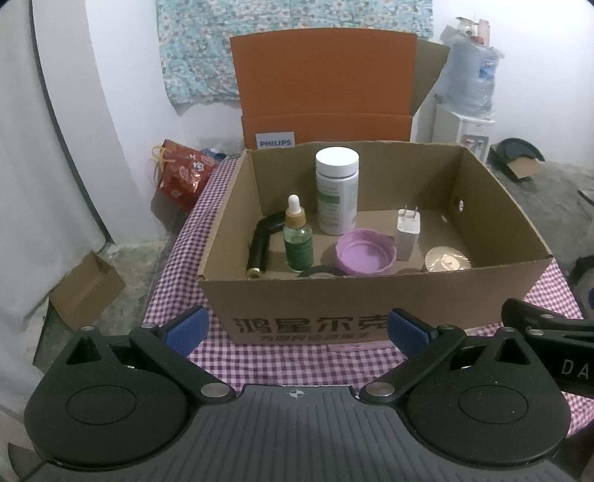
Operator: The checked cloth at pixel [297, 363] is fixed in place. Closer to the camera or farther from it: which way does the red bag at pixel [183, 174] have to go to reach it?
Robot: Closer.
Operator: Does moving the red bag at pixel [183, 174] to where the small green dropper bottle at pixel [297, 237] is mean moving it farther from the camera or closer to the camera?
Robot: Closer.
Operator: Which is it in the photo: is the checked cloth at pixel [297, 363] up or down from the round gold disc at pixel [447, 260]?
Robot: Down.
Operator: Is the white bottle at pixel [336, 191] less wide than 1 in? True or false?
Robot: False.
